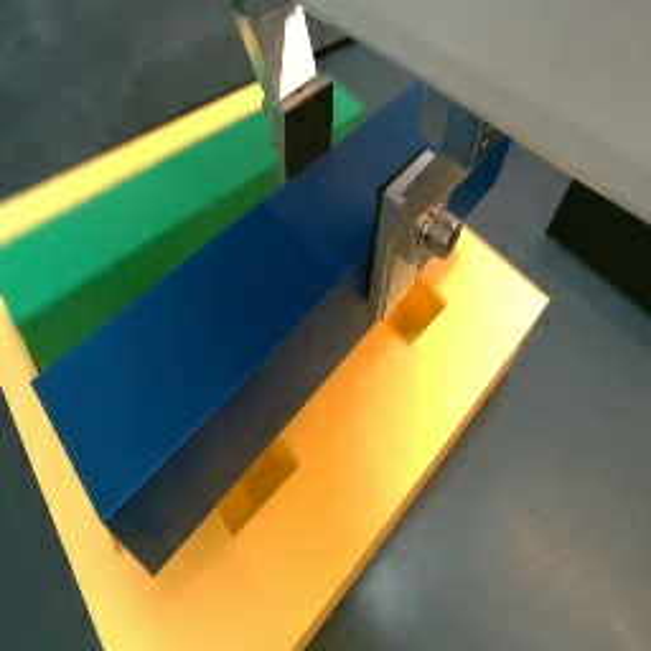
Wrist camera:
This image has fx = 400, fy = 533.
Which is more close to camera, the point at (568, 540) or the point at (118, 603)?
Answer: The point at (118, 603)
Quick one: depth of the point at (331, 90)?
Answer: 13.6 cm
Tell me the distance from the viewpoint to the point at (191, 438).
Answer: 9.2 cm
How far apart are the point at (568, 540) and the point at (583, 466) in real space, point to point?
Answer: 3.9 cm
